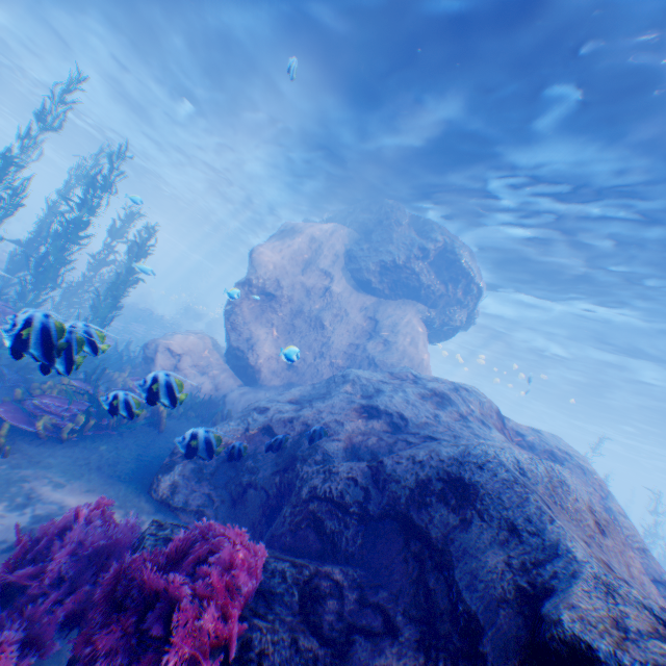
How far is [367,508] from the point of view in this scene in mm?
4672

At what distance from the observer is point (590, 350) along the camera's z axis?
20875 mm

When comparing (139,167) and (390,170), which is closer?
(390,170)

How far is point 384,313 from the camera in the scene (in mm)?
14492

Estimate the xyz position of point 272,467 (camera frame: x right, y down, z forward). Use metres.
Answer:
(-1.14, 2.52, 6.23)

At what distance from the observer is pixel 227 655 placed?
245cm

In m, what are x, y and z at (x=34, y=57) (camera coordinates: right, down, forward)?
(-16.98, -15.68, 18.97)

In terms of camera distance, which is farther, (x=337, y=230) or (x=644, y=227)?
(x=337, y=230)

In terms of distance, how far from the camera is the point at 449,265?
1484 centimetres

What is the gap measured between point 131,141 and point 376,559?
97.5ft

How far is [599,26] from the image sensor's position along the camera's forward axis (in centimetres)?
672

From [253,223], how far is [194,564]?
93.1 ft

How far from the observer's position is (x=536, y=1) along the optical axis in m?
6.82

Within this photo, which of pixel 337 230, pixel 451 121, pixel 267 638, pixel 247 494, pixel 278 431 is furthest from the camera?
pixel 337 230

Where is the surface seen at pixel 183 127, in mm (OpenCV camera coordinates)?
(-8296, -11418, 18500)

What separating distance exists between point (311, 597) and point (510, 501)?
7.84ft

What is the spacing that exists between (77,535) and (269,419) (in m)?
4.15

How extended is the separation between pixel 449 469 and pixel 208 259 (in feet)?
197

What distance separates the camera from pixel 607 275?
44.7ft

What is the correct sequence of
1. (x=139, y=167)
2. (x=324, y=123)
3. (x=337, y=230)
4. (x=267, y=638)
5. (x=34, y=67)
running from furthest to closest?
(x=139, y=167), (x=34, y=67), (x=337, y=230), (x=324, y=123), (x=267, y=638)

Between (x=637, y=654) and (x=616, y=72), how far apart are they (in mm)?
10240

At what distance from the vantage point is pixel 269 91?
12.8 metres

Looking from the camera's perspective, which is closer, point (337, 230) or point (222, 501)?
point (222, 501)
